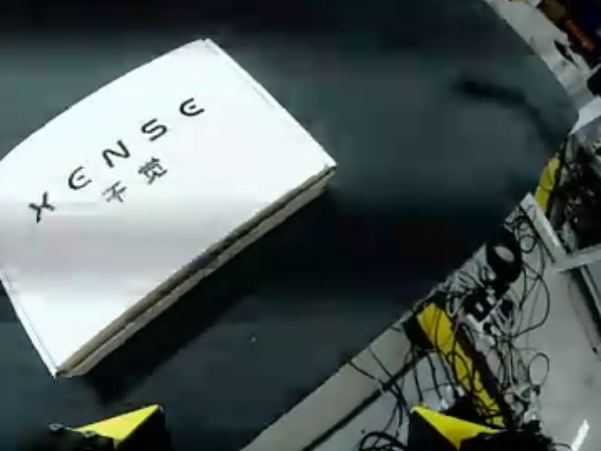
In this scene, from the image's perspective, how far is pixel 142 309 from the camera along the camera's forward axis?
0.162 meters

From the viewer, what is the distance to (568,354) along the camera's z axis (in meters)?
1.196

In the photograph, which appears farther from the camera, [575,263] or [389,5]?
[575,263]

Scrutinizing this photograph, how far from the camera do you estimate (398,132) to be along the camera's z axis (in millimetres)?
284

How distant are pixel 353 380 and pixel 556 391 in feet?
3.470

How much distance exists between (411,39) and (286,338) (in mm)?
340

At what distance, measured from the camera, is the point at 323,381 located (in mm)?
204

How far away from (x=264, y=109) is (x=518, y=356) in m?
1.372

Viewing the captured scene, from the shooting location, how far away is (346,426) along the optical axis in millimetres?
806

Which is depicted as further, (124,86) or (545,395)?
(545,395)

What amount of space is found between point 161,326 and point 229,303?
45 millimetres

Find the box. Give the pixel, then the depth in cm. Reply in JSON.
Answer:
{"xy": [144, 202], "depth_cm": 17.4}

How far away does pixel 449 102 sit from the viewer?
0.319 metres

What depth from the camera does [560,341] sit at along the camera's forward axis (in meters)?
1.202

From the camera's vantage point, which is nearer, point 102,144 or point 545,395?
point 102,144

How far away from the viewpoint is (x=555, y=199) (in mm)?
1391

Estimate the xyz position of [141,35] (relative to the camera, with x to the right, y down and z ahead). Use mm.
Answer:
(-141, -182, 269)

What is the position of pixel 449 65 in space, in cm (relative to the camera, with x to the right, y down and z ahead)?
(16.6, -18.6, 34.4)
